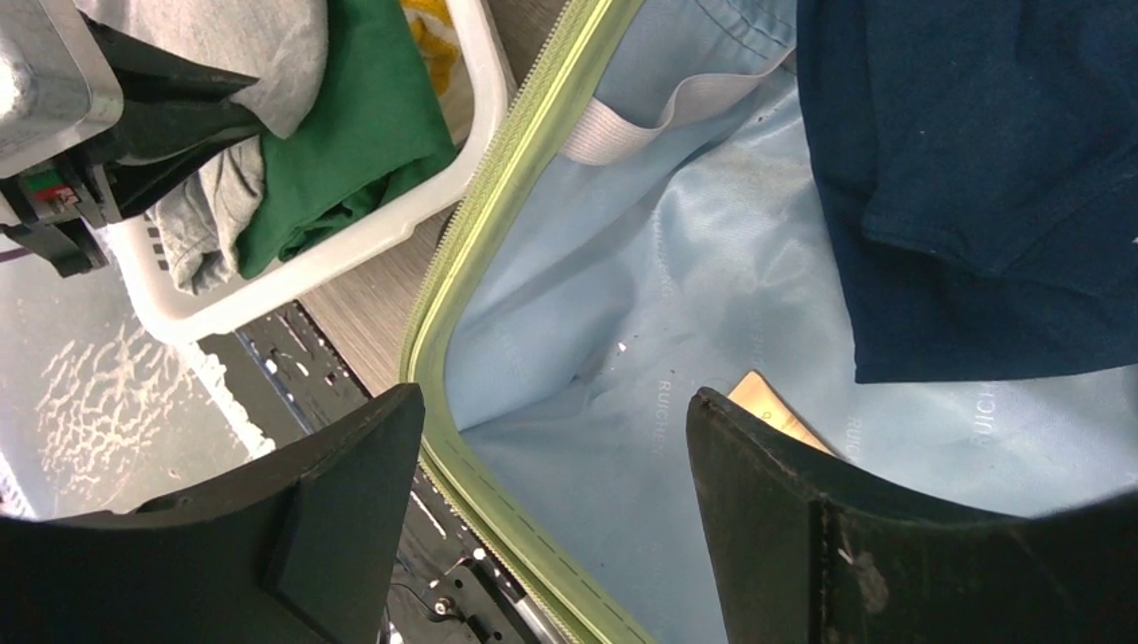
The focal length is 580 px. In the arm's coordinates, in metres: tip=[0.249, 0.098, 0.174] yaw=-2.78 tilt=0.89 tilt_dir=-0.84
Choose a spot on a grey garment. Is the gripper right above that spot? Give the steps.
Grey garment: at (258, 39)
Going straight down, the gripper lands at: (683, 345)
Gap right in the image ≈ -0.156 m
Gap up in the image ≈ 0.135 m
Image right, in the arm's axes = (cos(yaw), sin(yaw)) = (cos(-2.78), sin(-2.78)) = (-0.935, -0.354)
Image up, in the arm's axes = (-sin(yaw), cos(yaw)) = (0.354, -0.935)
Move = gap right × image right + gap up × image up = -0.156 × (-0.935, -0.354) + 0.135 × (0.354, -0.935) = (0.194, -0.071) m
Target = tip + move = (0.249, 0.098) + (0.194, -0.071) = (0.443, 0.027) m
Distance to move = √(0.194² + (-0.071)²) = 0.207 m
Lined up (within 0.02 m)? 0.207 ≥ 0.02, so no
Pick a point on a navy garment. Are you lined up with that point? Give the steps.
Navy garment: at (969, 94)
Going straight down, the gripper lands at: (683, 345)
Gap right in the image ≈ 0.106 m
Gap up in the image ≈ 0.091 m
Image right, in the arm's axes = (cos(yaw), sin(yaw)) = (cos(-2.78), sin(-2.78)) = (-0.935, -0.354)
Image up, in the arm's axes = (-sin(yaw), cos(yaw)) = (0.354, -0.935)
Move = gap right × image right + gap up × image up = 0.106 × (-0.935, -0.354) + 0.091 × (0.354, -0.935) = (-0.067, -0.123) m
Target = tip + move = (0.249, 0.098) + (-0.067, -0.123) = (0.182, -0.025) m
Distance to move = √((-0.067)² + (-0.123)²) = 0.140 m
Lined up (within 0.02 m)? 0.140 ≥ 0.02, so no
